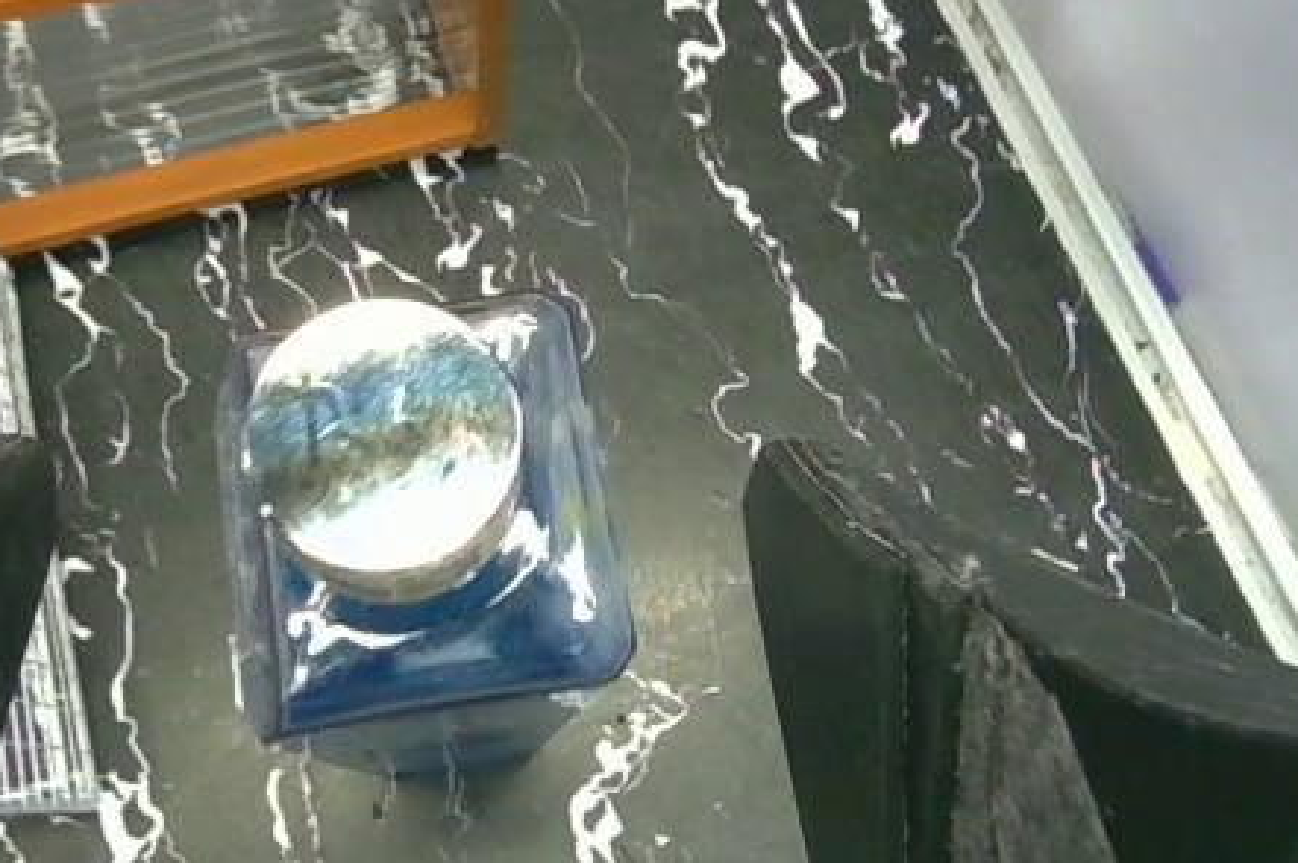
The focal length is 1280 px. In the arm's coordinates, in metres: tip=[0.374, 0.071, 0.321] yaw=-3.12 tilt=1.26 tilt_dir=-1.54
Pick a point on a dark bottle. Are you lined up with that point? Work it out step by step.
Dark bottle: pixel (418, 535)
Where the gripper would land, going straight down: (402, 465)
Gap right in the image ≈ 0.002 m
Gap up in the image ≈ -0.009 m
Image right, in the arm's axes = (cos(yaw), sin(yaw)) = (cos(-3.12), sin(-3.12)) = (-1.000, -0.022)
Image up, in the arm's axes = (-sin(yaw), cos(yaw)) = (0.022, -1.000)
Move = gap right × image right + gap up × image up = 0.002 × (-1.000, -0.022) + (-0.009) × (0.022, -1.000) = (-0.002, 0.009) m
New position = tip + move = (0.374, 0.071) + (-0.002, 0.009) = (0.372, 0.080) m
Distance to move = √((-0.002)² + 0.009²) = 0.009 m
Lined up (within 0.02 m)? 0.009 < 0.02, so yes
